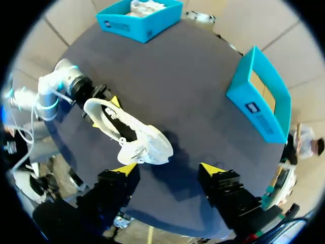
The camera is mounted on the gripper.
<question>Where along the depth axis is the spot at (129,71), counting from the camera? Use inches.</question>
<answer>13.7</answer>
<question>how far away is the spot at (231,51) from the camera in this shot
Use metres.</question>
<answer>0.407</answer>
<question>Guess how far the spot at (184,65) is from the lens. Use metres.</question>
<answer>0.370</answer>
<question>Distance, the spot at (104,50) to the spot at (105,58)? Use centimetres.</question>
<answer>6.8</answer>
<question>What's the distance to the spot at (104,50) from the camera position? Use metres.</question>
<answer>0.343</answer>
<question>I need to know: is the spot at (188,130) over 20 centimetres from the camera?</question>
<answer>yes</answer>
